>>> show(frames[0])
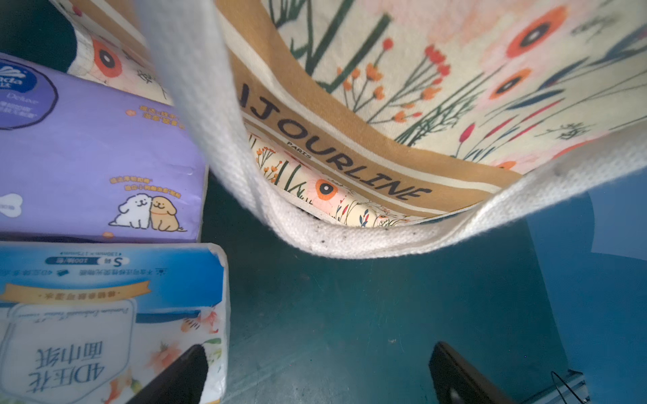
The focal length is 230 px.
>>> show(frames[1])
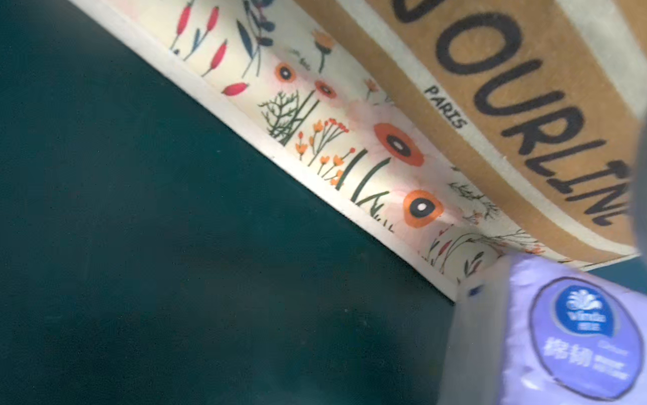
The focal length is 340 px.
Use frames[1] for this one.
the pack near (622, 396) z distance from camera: 0.106 m
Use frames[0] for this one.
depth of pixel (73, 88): 0.135 m
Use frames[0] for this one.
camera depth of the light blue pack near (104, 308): 0.112 m
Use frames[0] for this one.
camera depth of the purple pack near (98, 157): 0.133 m
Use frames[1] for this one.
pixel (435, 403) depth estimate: 0.201 m
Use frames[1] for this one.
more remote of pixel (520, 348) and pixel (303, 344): pixel (303, 344)
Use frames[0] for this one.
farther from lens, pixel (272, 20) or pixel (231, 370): pixel (231, 370)
